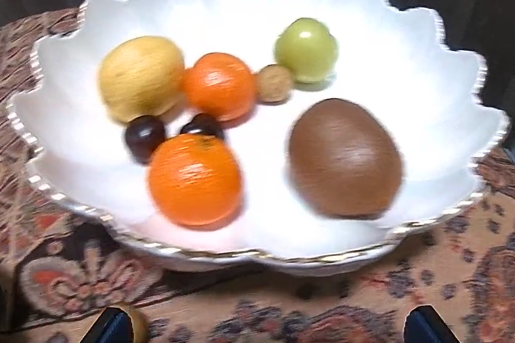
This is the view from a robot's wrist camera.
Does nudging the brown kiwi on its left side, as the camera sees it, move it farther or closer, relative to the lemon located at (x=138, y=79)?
farther
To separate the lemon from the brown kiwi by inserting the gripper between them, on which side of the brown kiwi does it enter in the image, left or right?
left
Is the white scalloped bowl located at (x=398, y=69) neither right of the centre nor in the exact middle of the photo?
no
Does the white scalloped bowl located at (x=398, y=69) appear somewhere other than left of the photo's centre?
yes
